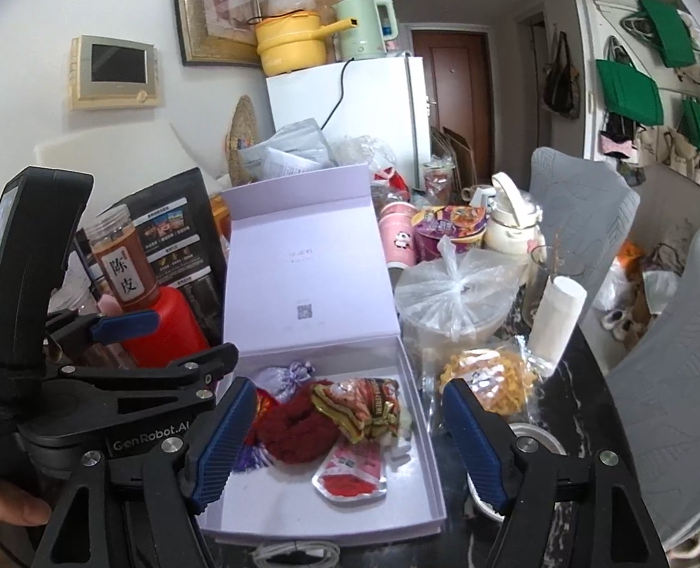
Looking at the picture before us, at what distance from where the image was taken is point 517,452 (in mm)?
67

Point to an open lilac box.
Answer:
(335, 512)

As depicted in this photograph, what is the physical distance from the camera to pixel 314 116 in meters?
0.892

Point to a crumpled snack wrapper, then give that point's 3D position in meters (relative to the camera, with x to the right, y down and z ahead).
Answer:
(361, 404), at (0.011, 0.111, 0.271)

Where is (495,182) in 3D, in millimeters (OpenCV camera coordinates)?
(246, -175, 464)

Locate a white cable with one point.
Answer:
[296, 554]

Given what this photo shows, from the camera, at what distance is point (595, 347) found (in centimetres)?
118.2

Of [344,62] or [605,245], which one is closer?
[605,245]

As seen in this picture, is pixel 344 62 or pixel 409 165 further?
pixel 409 165

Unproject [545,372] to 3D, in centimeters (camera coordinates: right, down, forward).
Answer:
(25.1, 11.1, 32.6)

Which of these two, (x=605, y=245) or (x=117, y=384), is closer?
(x=117, y=384)

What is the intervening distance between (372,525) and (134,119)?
0.757 m

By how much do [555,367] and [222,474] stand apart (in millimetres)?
399

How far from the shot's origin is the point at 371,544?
20.8 cm

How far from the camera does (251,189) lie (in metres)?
0.432

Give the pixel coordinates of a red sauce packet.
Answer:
(351,474)

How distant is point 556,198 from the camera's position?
639mm

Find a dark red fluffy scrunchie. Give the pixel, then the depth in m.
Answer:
(296,429), 0.277 m

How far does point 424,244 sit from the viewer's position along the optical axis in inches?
19.48

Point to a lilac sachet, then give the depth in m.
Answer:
(288, 379), 0.350 m

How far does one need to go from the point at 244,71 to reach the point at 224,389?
1.024 m

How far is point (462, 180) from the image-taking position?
103.4cm

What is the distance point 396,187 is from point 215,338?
566mm
